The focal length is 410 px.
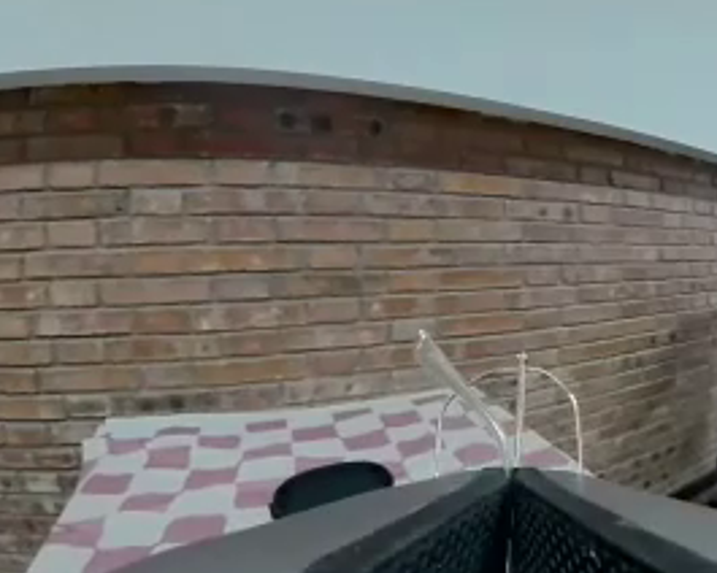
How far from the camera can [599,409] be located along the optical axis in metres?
1.085

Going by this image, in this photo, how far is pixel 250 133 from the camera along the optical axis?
2.820 feet

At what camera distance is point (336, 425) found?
837mm

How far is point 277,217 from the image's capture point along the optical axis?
2.921 feet

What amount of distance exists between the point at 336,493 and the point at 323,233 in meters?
0.531

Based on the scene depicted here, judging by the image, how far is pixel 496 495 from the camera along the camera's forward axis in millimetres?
96

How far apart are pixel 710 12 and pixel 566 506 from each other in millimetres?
1633

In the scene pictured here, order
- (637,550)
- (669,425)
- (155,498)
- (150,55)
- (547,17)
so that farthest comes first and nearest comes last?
1. (669,425)
2. (547,17)
3. (150,55)
4. (155,498)
5. (637,550)

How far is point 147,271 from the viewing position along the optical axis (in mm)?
864

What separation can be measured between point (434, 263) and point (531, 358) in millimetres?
386

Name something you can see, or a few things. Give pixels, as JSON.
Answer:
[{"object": "clear-framed glasses", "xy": [499, 401]}]

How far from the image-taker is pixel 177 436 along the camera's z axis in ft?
2.651

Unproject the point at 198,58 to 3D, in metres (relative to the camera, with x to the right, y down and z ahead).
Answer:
(-0.306, -0.396, 0.701)

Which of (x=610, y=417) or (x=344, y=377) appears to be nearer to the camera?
(x=344, y=377)

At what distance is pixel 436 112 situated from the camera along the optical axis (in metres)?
0.910

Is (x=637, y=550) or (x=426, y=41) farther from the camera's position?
(x=426, y=41)

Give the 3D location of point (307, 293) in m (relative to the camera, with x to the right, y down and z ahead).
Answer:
(-0.111, 0.015, 0.917)

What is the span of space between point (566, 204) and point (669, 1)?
0.749 metres
